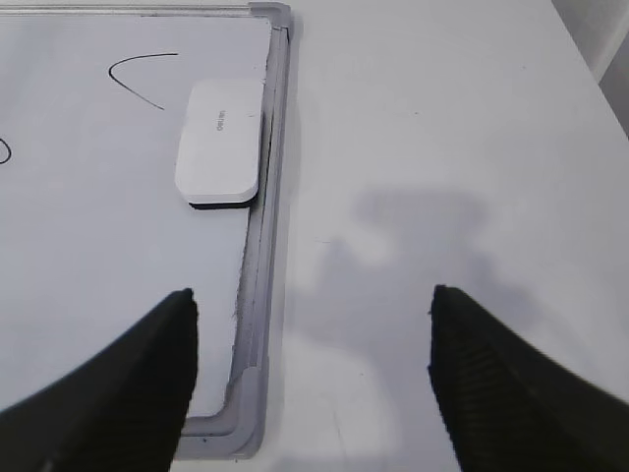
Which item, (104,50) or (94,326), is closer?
(94,326)

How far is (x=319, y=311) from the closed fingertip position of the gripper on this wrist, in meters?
0.212

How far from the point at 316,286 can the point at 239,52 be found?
272 millimetres

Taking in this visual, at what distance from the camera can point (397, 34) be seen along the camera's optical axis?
1.690ft

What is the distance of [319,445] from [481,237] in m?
0.189

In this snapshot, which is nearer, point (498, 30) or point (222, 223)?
point (222, 223)

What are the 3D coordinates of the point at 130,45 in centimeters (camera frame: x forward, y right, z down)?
(49.5, -19.0, -17.5)

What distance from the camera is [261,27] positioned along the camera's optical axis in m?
0.513

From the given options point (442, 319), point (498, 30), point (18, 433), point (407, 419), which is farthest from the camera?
point (498, 30)

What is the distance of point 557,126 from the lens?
43.3 cm

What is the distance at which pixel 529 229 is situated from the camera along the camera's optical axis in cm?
36.8

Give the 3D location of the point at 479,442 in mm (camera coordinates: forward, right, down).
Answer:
(93, 31, 43)

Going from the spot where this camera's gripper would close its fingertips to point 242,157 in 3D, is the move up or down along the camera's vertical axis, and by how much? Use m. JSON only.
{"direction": "up", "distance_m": 0.071}

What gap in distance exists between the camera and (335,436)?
11.17 inches

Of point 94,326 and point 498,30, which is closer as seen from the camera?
point 94,326

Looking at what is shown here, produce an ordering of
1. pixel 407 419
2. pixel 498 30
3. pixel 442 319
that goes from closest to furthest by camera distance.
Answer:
pixel 442 319 < pixel 407 419 < pixel 498 30

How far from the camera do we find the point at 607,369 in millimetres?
306

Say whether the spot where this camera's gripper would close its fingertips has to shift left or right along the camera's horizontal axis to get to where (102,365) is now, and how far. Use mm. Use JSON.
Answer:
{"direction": "left", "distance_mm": 35}

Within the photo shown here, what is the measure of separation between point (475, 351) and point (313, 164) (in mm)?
325

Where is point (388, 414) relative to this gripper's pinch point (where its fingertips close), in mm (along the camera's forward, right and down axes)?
(169, 44, 92)

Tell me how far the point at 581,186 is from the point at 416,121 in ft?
0.478

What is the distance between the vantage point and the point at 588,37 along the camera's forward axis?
68.4cm

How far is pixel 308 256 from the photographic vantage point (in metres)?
0.356

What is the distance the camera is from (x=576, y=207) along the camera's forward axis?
0.381 metres

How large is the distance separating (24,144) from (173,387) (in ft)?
1.290

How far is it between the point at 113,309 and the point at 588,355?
0.311 m

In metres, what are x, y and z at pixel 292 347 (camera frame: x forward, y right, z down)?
(0.315, -0.016, 0.085)
